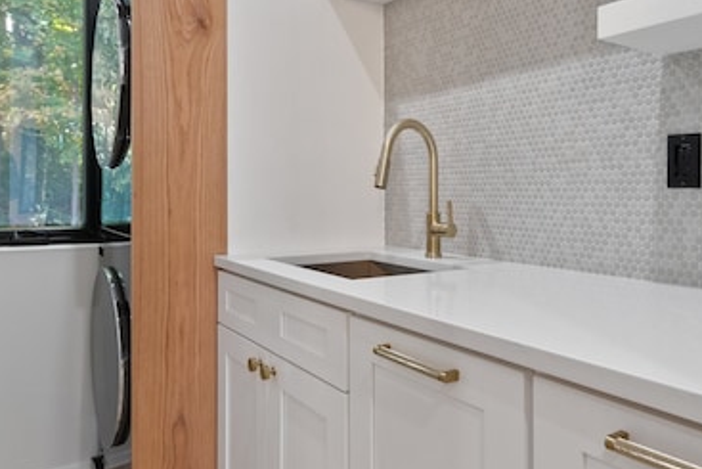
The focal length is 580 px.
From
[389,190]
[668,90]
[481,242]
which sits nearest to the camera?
[668,90]

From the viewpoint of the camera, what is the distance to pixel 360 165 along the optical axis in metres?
2.02

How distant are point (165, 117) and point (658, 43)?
1.26 meters

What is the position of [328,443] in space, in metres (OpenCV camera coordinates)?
(-0.05, 0.42, 1.24)

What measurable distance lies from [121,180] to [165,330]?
18.5 inches

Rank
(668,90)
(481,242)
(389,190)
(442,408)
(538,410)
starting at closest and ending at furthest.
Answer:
(538,410) → (442,408) → (668,90) → (481,242) → (389,190)

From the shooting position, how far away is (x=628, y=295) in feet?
3.64

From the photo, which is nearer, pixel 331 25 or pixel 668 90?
pixel 668 90

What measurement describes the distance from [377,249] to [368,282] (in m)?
0.70

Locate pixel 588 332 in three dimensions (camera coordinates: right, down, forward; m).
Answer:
(0.33, 0.13, 0.82)

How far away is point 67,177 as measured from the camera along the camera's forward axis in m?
2.28

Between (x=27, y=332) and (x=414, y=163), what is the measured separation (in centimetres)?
153

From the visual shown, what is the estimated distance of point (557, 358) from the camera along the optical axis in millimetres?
718

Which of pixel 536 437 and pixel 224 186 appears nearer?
pixel 536 437

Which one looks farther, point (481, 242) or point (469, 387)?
point (481, 242)

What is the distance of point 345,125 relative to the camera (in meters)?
1.97

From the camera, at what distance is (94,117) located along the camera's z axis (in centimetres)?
210

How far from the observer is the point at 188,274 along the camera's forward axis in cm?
172

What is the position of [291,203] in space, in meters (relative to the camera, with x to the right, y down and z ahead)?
(-0.19, -0.11, 1.88)

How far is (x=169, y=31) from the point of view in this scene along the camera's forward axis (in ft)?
5.37

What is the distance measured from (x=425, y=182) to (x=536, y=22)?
0.62 metres

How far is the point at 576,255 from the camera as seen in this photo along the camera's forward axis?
56.5 inches

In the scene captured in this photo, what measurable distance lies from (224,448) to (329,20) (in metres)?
1.39
